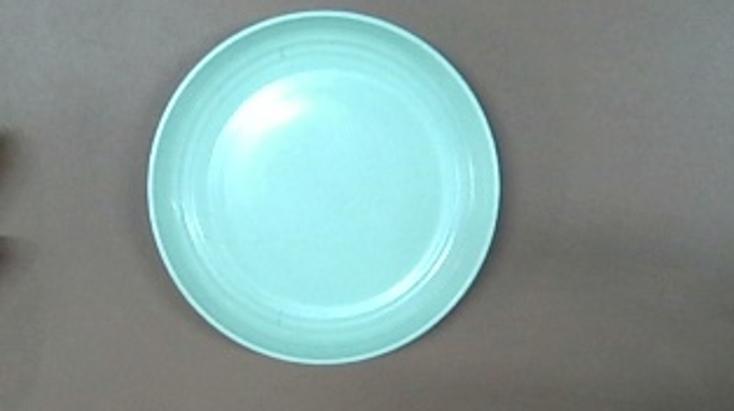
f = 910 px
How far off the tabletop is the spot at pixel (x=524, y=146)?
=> 0 mm
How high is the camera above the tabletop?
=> 540 mm
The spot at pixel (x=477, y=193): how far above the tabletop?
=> 17 mm
